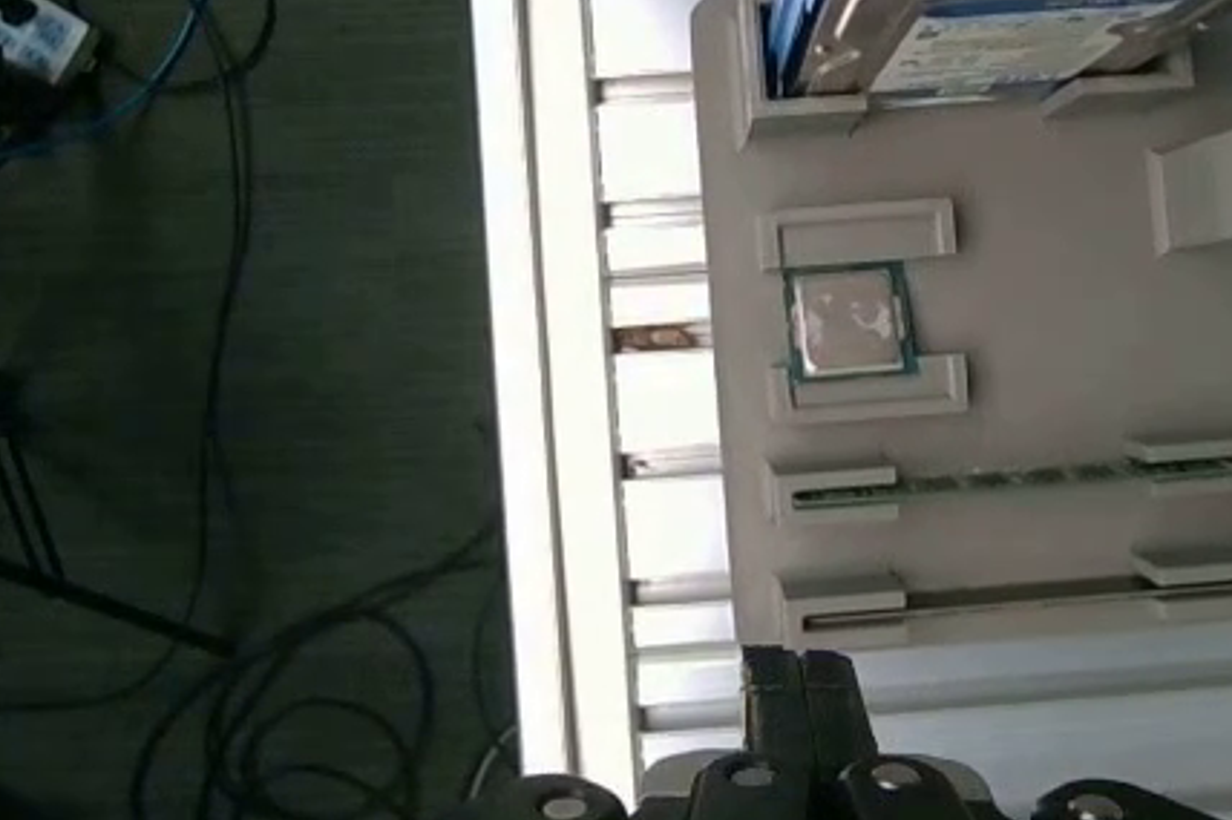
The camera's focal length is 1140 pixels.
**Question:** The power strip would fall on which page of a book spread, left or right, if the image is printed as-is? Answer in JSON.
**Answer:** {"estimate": "left"}

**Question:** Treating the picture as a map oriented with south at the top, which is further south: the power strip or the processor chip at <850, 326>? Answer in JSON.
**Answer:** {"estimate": "the power strip"}

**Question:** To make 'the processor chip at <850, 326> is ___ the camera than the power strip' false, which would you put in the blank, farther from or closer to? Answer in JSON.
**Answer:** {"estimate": "farther from"}

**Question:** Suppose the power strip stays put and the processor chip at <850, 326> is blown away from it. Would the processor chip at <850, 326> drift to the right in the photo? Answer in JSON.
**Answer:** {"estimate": "yes"}

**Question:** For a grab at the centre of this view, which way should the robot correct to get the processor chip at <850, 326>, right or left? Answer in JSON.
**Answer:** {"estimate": "right"}

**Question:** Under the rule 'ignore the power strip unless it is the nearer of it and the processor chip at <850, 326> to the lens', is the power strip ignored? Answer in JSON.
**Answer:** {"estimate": "yes"}

